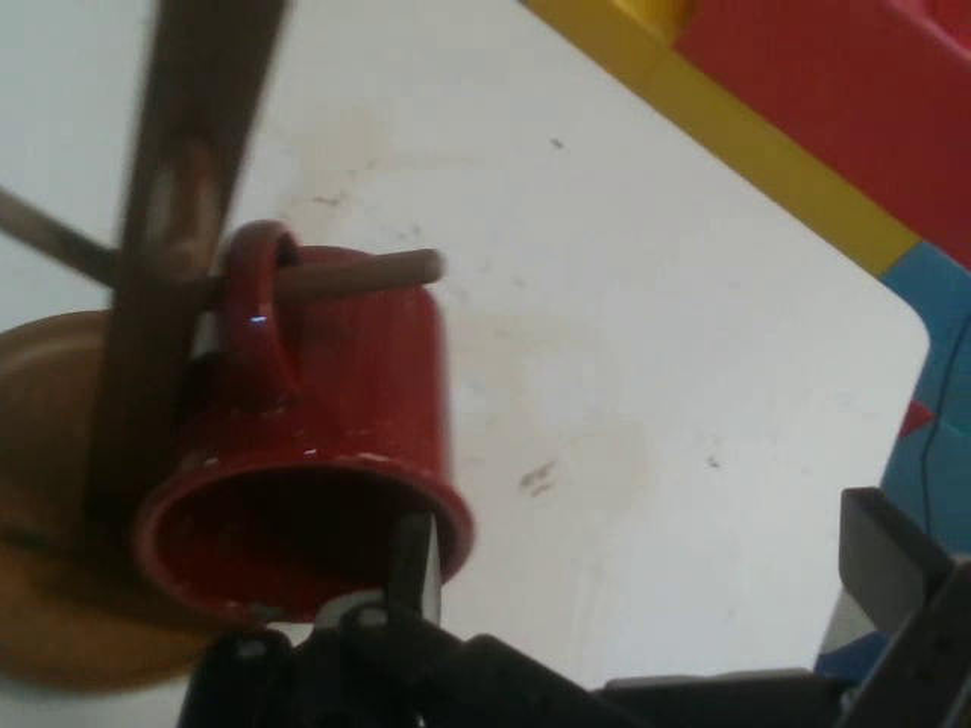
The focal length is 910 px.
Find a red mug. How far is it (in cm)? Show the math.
Location: (319, 443)
Opposite edges: (207, 405), (453, 490)
Apparent size = √((453 − 207)² + (490 − 405)²) = 260 px
Physical size ≈ 7.5 cm
Depth = focal length × physical size ÷ apparent size = 910 × 7.5 ÷ 260 = 26.2 cm
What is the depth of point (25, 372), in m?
0.35
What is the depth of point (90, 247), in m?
0.24
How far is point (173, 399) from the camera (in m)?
0.27
